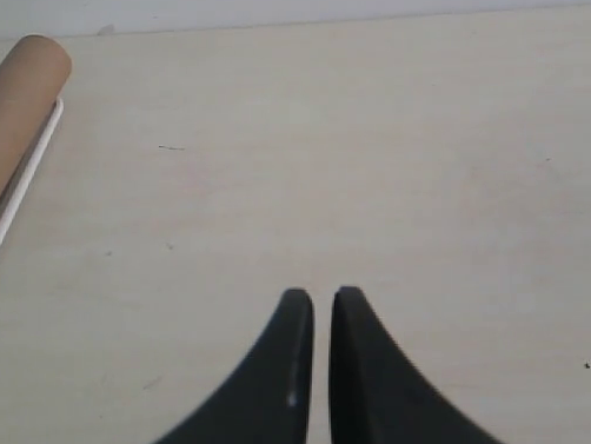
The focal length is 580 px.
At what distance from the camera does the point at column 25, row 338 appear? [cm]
Roughly 35 cm.
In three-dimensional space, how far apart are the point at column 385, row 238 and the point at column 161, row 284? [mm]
approx 144 mm
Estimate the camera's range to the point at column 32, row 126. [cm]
It's 47 cm away.
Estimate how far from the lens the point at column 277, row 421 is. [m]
I'd say 0.07 m.
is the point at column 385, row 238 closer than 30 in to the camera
yes
